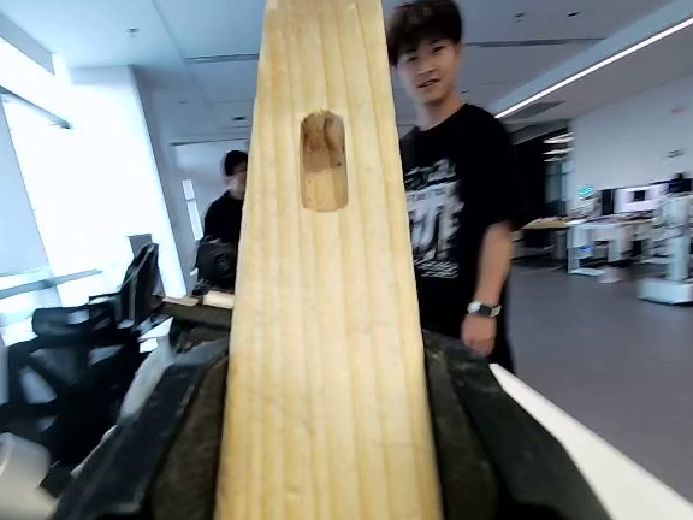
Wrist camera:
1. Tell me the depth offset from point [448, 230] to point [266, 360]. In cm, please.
Depth difference is -86.6 cm.
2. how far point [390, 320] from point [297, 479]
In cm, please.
About 3.7 cm apart.
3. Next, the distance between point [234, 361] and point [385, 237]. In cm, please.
Just about 4.4 cm.
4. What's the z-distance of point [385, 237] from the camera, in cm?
The camera is 8.7 cm from point [385, 237].
